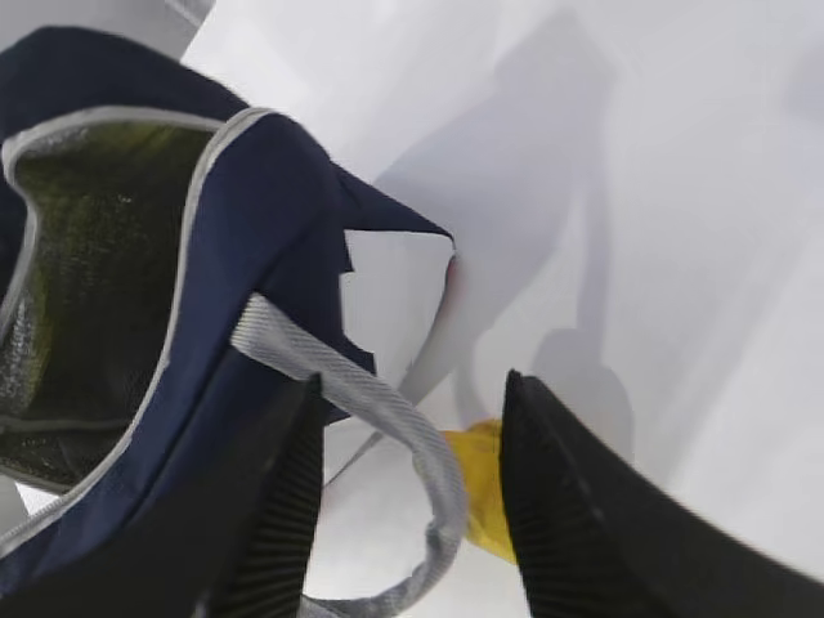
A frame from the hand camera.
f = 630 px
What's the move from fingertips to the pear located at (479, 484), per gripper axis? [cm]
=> 3.3 right, 12.0 down, 11.6 forward
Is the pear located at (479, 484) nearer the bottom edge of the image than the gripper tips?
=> yes
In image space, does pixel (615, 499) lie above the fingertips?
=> no
